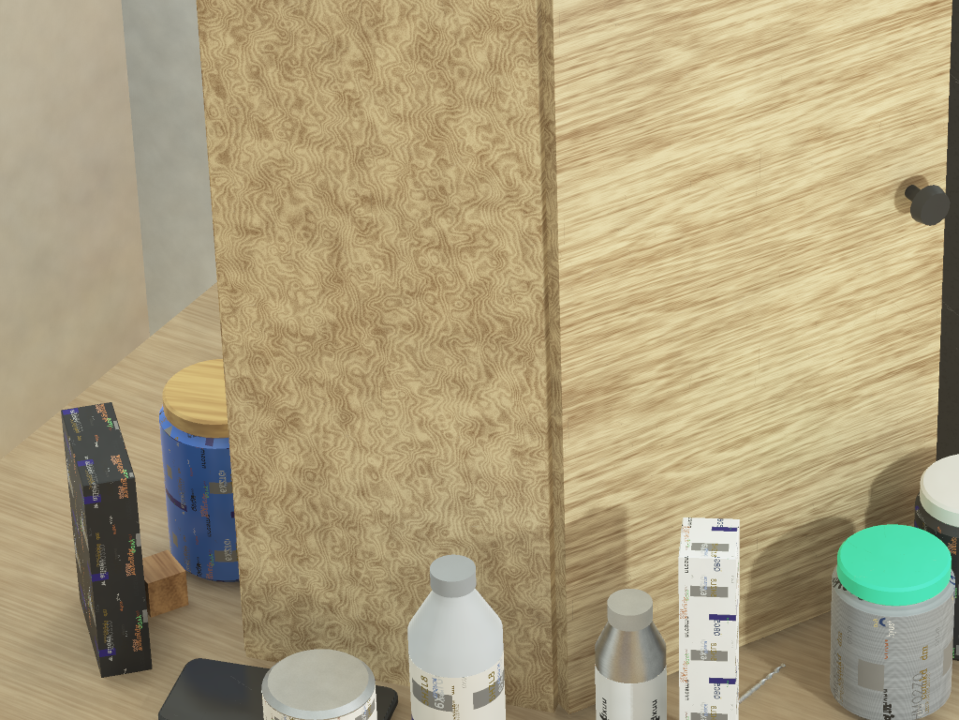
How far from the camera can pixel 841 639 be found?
289.0 cm

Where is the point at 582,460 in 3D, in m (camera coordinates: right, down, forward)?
(0.068, 0.066, 2.819)

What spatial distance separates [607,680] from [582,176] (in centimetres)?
35.8

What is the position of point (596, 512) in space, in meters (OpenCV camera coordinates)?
(0.077, 0.101, 2.847)

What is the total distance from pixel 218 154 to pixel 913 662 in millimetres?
580

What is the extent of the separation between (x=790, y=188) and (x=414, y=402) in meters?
0.285

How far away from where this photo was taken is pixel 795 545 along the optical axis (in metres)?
2.964

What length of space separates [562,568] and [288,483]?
196mm

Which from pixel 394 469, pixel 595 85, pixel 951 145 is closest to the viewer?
pixel 595 85

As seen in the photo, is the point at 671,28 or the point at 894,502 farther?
the point at 894,502

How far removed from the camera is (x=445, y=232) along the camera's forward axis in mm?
2743

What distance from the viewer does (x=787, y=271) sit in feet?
9.302

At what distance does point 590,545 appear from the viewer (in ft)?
9.380

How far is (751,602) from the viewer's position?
2.968 metres

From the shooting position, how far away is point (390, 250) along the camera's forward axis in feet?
9.073

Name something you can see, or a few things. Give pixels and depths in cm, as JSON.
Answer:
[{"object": "jar", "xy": [892, 623], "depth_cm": 285.7}]

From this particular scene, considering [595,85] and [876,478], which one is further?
[876,478]

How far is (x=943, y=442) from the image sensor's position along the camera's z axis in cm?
354.6
